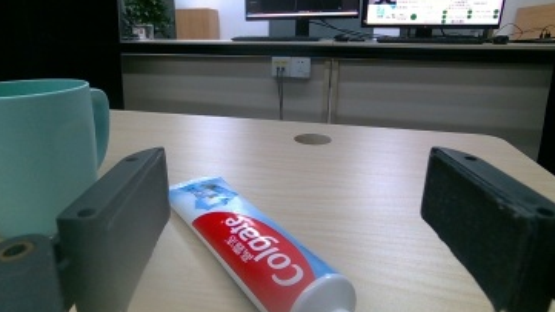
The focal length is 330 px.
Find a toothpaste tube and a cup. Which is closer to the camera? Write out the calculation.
Toothpaste tube: pixel (302, 294), depth ≈ 13.6 cm
Cup: pixel (28, 125), depth ≈ 20.1 cm
Depths: 13.6 < 20.1
Closer to the camera: toothpaste tube
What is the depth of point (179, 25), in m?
2.49
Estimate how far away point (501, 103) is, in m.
1.27
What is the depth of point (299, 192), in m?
0.29
